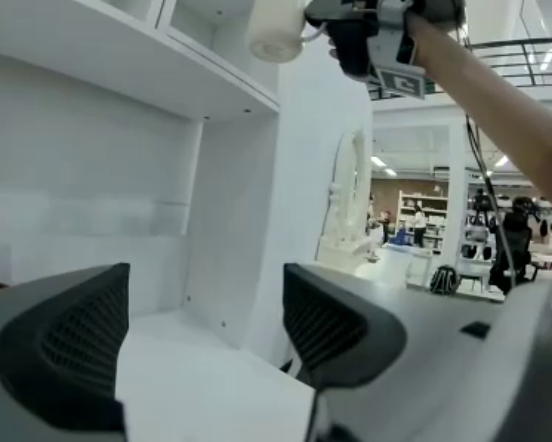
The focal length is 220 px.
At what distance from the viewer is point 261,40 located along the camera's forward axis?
0.238m

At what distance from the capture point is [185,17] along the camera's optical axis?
39.4cm

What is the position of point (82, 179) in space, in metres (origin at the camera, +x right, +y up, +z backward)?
(-0.379, 0.063, -0.330)

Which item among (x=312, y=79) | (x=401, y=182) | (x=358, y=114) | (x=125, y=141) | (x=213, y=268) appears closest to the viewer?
(x=125, y=141)

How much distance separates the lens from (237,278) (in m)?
0.483

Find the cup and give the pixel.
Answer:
[273,24]

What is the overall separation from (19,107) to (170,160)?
1.185 feet

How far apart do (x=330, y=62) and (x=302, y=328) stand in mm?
1475

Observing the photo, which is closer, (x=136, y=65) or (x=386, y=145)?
(x=136, y=65)

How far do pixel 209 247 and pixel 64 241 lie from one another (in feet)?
1.040

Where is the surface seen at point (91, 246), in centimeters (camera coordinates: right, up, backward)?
(-34.6, -7.1, -34.5)

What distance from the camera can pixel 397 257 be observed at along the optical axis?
5.665 ft

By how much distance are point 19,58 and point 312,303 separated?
1.706 feet

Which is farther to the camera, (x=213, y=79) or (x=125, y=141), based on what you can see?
(x=125, y=141)

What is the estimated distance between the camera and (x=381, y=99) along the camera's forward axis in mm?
3682

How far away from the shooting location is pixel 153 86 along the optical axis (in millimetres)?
308

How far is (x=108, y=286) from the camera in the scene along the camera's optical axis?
0.218ft

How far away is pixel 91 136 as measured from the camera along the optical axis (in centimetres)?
32.0
